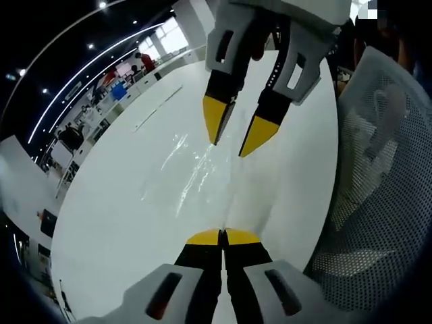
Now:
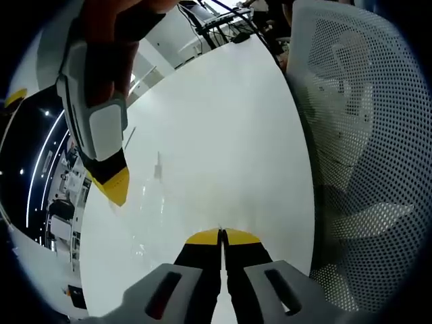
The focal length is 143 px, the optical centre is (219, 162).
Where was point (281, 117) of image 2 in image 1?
[324, 133]
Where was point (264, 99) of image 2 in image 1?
[315, 114]
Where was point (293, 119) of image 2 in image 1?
[333, 139]
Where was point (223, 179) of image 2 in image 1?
[263, 159]
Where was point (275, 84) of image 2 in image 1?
[327, 106]
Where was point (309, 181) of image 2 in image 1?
[331, 189]
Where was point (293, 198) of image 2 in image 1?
[316, 197]
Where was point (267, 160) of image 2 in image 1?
[304, 160]
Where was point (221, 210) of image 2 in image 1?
[253, 184]
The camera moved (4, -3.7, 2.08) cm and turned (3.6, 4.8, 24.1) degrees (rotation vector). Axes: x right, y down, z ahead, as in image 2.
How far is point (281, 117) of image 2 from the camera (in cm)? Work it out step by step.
In image 1: (324, 133)
Lens distortion: too large to triangulate
Estimated depth ≈ 19.1 cm
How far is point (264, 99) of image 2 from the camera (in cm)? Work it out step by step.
In image 1: (315, 114)
Lens distortion: too large to triangulate
Estimated depth ≈ 22.5 cm
